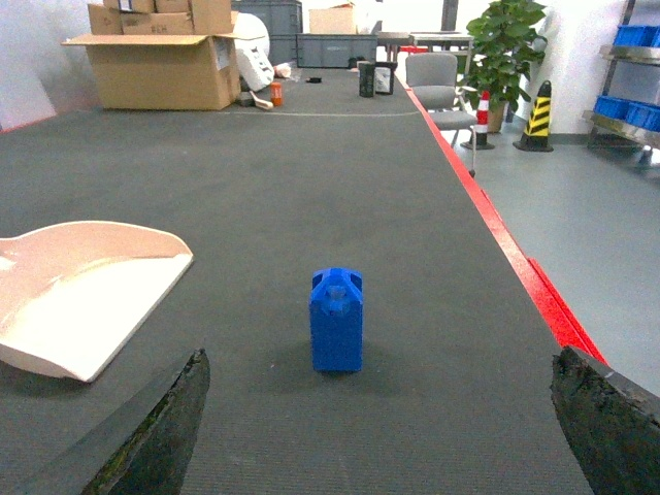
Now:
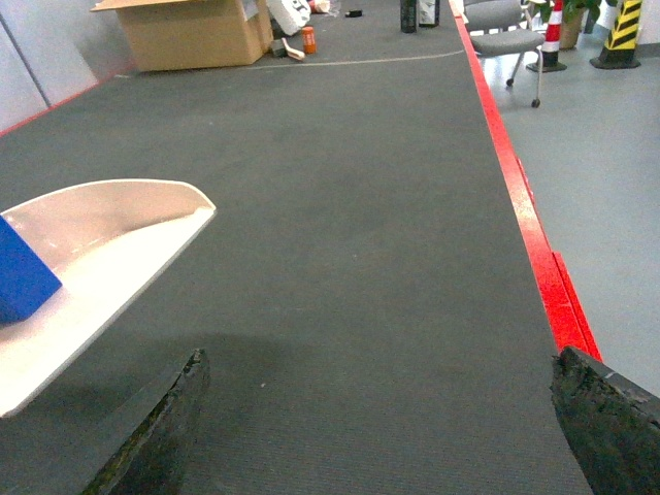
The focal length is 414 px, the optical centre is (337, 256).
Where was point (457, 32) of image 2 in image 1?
[410, 99]
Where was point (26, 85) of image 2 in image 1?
out of view
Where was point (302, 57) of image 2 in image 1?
[270, 107]
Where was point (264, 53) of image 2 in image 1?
[232, 102]
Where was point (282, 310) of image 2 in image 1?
[282, 302]
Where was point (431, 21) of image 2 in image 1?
[386, 89]
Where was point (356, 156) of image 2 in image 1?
[334, 183]
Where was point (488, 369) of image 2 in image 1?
[493, 347]
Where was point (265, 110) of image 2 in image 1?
[239, 145]
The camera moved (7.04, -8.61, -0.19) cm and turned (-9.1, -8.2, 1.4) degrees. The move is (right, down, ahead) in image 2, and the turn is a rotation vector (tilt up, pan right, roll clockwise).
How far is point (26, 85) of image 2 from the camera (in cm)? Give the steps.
Same point in image 1: out of view, so can't triangulate
Depth by eye ~ 124.7 cm
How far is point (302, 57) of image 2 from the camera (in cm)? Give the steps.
Same point in image 1: (270, 107)
Lens distortion: small
With the camera's turn undone = (270, 107) rotated by (9.1, 8.2, -1.4) degrees = (323, 31)
Shift in y = 31 - 57 = -26 px
Pixels from centre = 31 - 256 = -225 px
Depth = (focal length * move down - pixels from centre * move ahead) / shift = (414 * (-8.61) - (-225) * (-0.19)) / (-26) = (-3564.54 - 42.75) / (-26) = -3607.29 / (-26) = 138.7 cm
